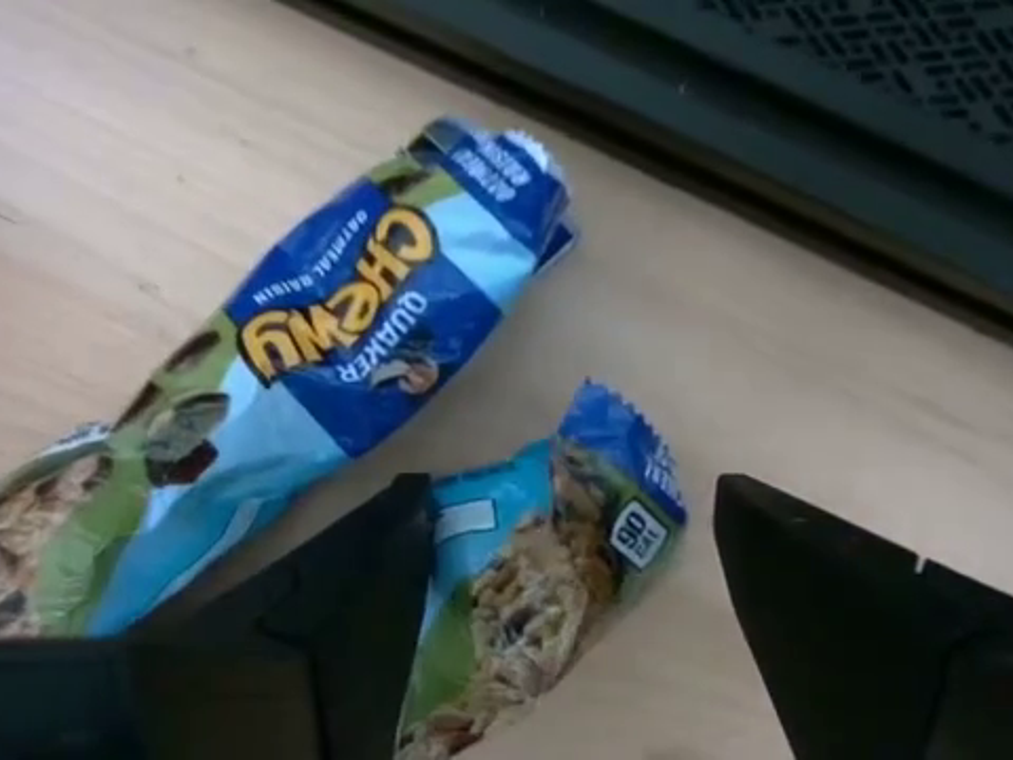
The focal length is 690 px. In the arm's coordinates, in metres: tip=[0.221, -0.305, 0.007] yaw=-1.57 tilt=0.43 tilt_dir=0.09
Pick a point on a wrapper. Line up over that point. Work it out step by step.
Wrapper: pixel (364, 309)
Going straight down, the gripper lands at: (575, 500)
Offset right in the image ≈ -0.030 m
Offset up in the image ≈ 0.028 m
Image right, in the arm's axes = (cos(yaw), sin(yaw)) = (cos(-1.57), sin(-1.57)) = (0.001, -1.000)
Image up, in the arm's axes = (-sin(yaw), cos(yaw)) = (1.000, 0.001)
Move = offset right * image right + offset up * image up = -0.030 * (0.001, -1.000) + 0.028 * (1.000, 0.001) = (0.028, 0.030) m
Target = tip + move = (0.221, -0.305) + (0.028, 0.030) = (0.249, -0.275) m
Distance to move = sqrt(0.028^2 + 0.030^2) = 0.041 m
Lined up already (within 0.02 m)? 0.041 >= 0.02, so no
